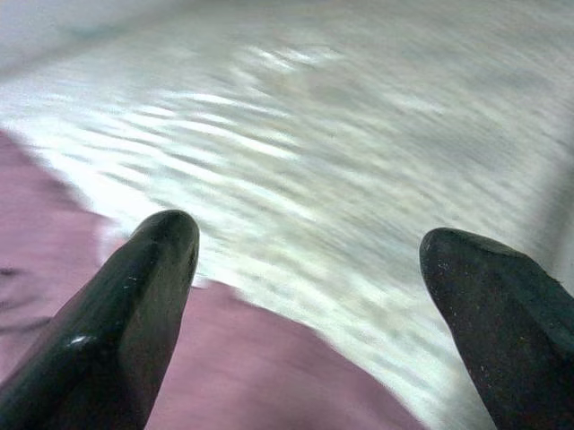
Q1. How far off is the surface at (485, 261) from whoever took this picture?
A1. 7.5 cm

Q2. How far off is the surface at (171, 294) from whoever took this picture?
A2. 8.0 cm

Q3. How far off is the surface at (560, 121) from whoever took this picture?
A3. 31.2 cm

